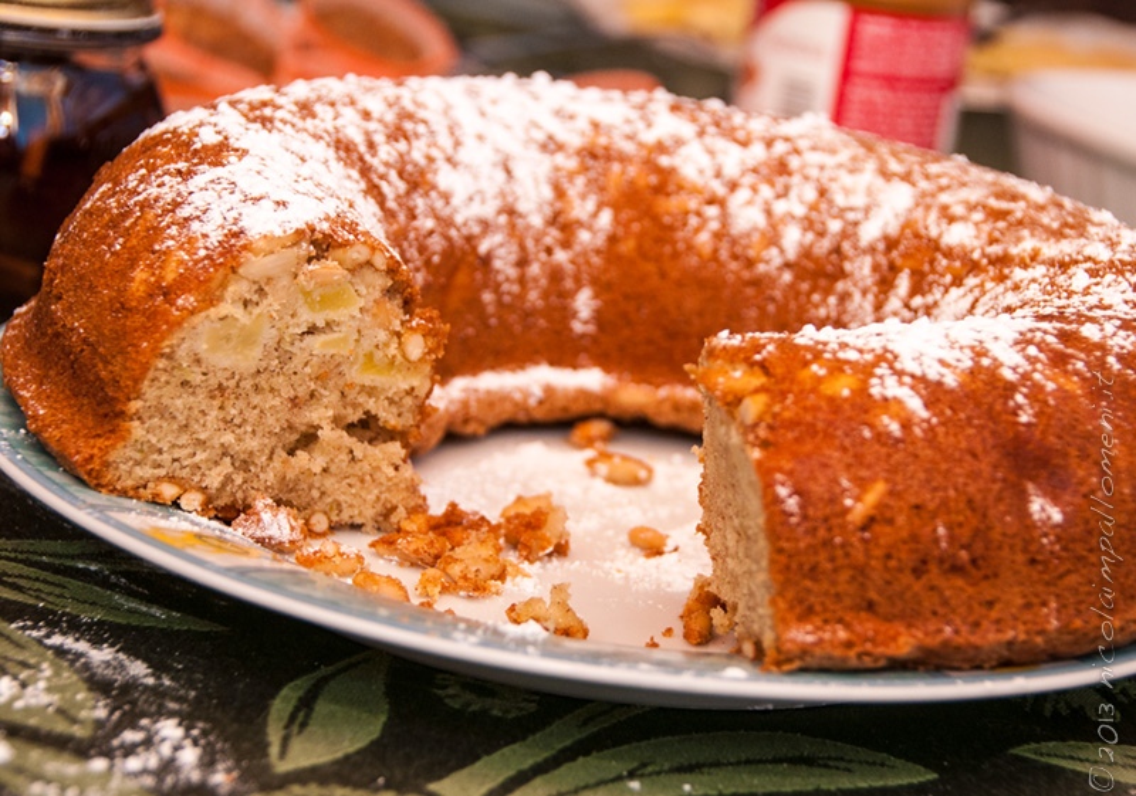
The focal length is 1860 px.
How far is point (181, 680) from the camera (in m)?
0.39
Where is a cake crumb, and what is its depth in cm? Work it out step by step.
Location: (550, 613)
Edges: (509, 606), (587, 625)
Apparent size = √((587 - 509)² + (625 - 606)²) = 80 px
Real size ≈ 1.8 cm
Depth = focal length · real size / apparent size = 1860 · 1.8 / 80 = 41.9 cm
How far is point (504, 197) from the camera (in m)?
0.53
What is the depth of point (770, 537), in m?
0.39
